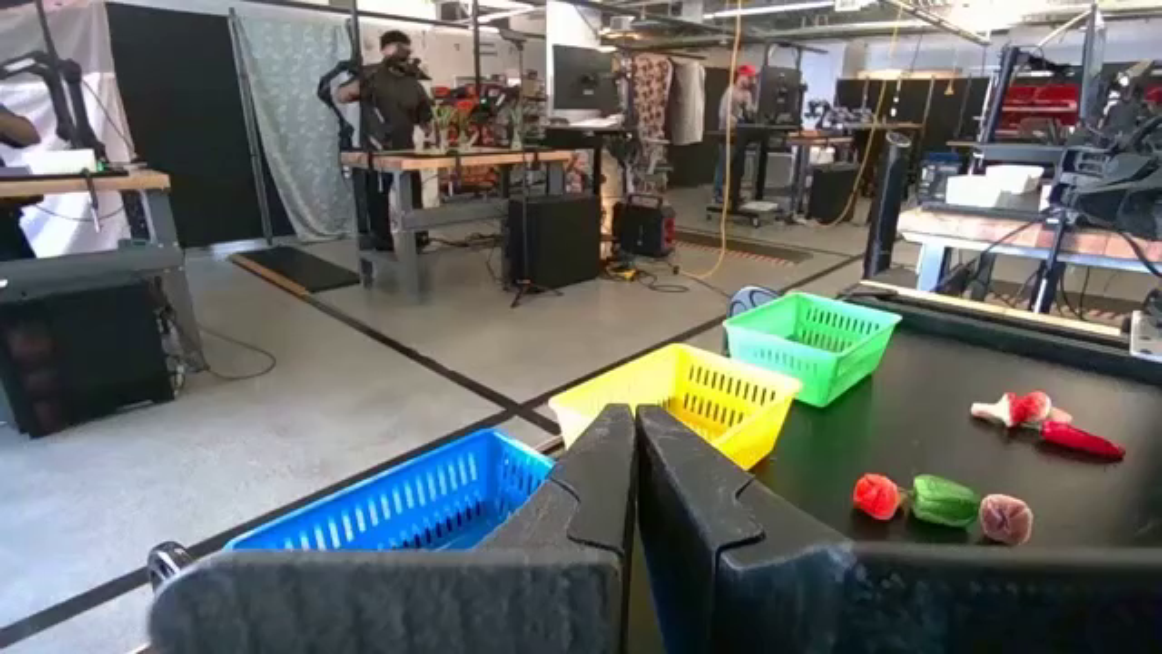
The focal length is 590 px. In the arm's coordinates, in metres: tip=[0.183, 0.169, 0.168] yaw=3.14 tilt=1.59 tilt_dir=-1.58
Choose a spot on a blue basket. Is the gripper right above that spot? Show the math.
Blue basket: pixel (391, 505)
Where the gripper would land: below the picture
Offset right in the picture ~ -0.115 m
Offset up in the picture ~ 0.170 m
Picture right, in the arm's axes = (cos(yaw), sin(yaw)) = (cos(3.14), sin(3.14)) = (-1.000, 0.002)
Picture up, in the arm's axes = (-sin(yaw), cos(yaw)) = (-0.002, -1.000)
Move = offset right * picture right + offset up * picture up = -0.115 * (-1.000, 0.002) + 0.170 * (-0.002, -1.000) = (0.115, -0.170) m
Goal = tip + move = (0.183, 0.169) + (0.115, -0.170) = (0.298, -0.001) m
Distance to move = sqrt(0.115**2 + (-0.170)**2) = 0.205 m
Lined up (within 0.02 m)? 0.205 >= 0.02, so no
